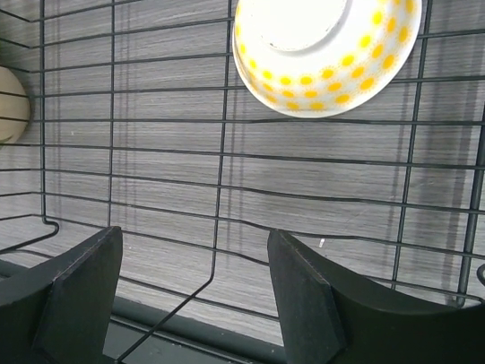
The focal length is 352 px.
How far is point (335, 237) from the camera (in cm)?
24.1
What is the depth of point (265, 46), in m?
0.210
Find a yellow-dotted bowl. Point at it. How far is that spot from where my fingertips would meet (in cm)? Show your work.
Where the fingertips would meet: at (193, 236), depth ~ 14.9 cm
Yellow-dotted bowl: at (324, 42), depth ~ 19.5 cm
Ahead = object depth - fingertip depth = 19.5 - 14.9 = 4.6 cm
Right of the fingertips ~ 7.3 cm
Down from the fingertips ~ -10.3 cm
Total distance = sqrt(ahead**2 + right**2 + down**2) = sqrt(4.6**2 + 7.3**2 + (-10.3)**2) = 13.4 cm
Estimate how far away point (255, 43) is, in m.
0.215
